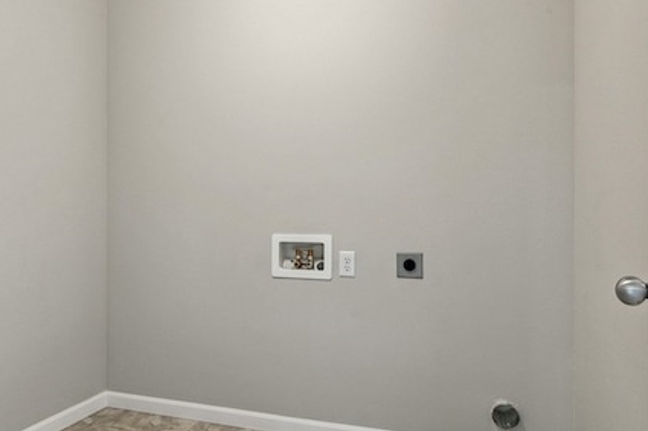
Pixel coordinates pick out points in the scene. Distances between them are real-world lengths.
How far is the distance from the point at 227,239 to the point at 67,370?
1.06 m

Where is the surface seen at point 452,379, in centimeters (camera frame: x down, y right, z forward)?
(73, 56, 200)

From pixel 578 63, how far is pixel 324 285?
143 centimetres

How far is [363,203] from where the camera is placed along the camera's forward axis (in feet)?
6.95

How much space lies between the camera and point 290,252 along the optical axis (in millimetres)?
2275

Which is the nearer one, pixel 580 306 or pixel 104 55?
pixel 580 306

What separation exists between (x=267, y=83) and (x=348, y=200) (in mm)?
723

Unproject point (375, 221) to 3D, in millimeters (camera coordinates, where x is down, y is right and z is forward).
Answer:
(30, 239, 2102)

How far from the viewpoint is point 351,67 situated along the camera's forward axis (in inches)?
84.0

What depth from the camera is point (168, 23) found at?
241 cm

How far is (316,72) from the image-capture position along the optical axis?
7.15 ft

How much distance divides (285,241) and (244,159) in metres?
0.47

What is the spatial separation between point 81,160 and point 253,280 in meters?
1.12

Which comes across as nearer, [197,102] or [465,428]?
[465,428]

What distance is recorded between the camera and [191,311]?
235 cm

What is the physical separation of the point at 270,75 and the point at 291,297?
3.66 feet

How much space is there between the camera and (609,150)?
1471 mm

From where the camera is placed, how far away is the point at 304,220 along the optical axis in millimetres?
2203

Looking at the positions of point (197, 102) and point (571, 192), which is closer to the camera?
point (571, 192)

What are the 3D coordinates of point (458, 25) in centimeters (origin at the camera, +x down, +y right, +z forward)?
(-84, 59, 200)

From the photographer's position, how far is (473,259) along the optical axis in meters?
1.99
